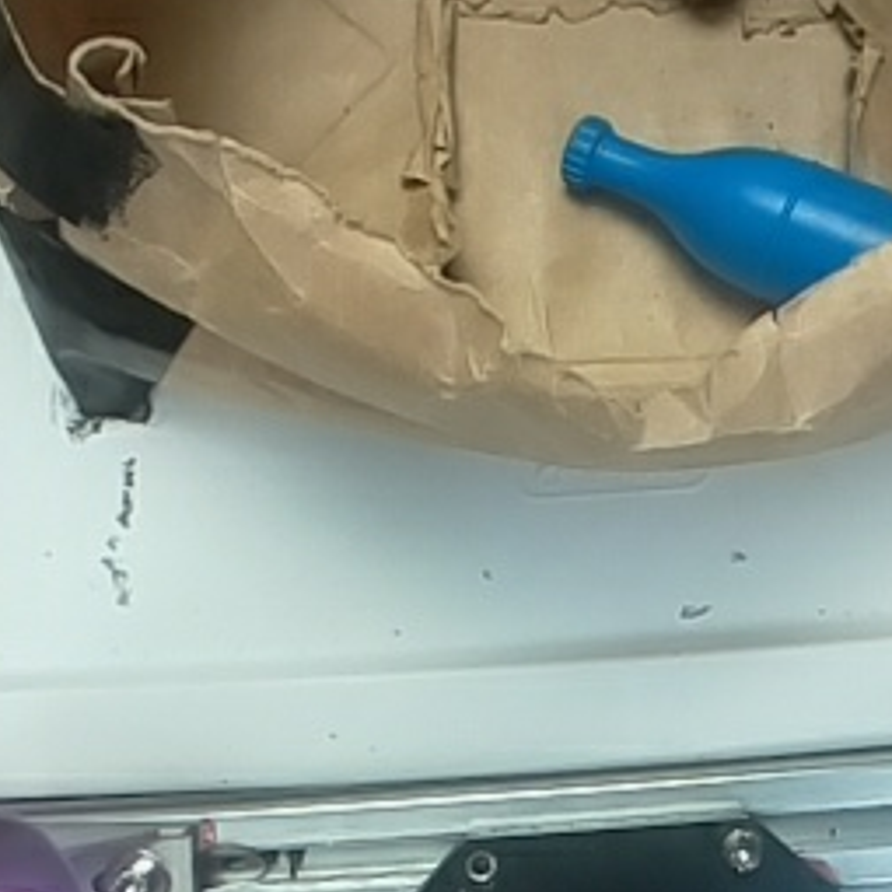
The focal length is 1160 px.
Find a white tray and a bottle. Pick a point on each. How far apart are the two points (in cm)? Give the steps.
White tray: at (236, 589), depth ≈ 28.5 cm
Bottle: at (771, 222), depth ≈ 25.9 cm
Offset in the image plane ≈ 15.2 cm
Depth offset = 28.5 − 25.9 = 2.6 cm
Total distance = √(offset in the image plane² + depth offset²) = √(15.2² + 2.6²) = 15.4 cm
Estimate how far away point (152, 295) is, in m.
0.186
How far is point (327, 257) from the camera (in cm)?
16.2
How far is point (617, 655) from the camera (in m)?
0.280
